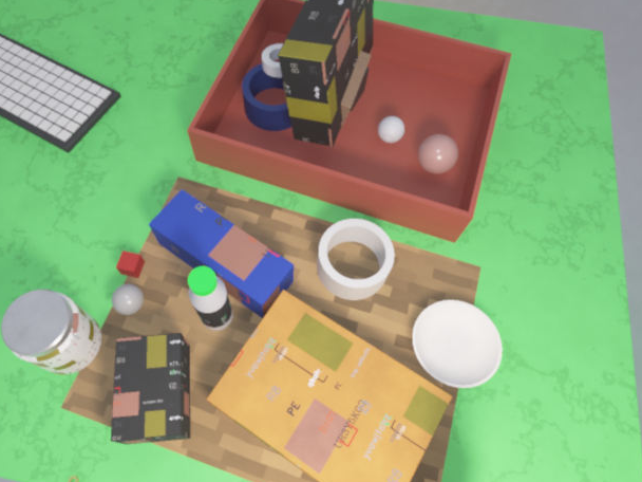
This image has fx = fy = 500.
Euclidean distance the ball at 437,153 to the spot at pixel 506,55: 20.3 centimetres
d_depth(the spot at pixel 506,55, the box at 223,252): 15.4 centimetres
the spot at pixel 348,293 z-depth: 65.0 centimetres
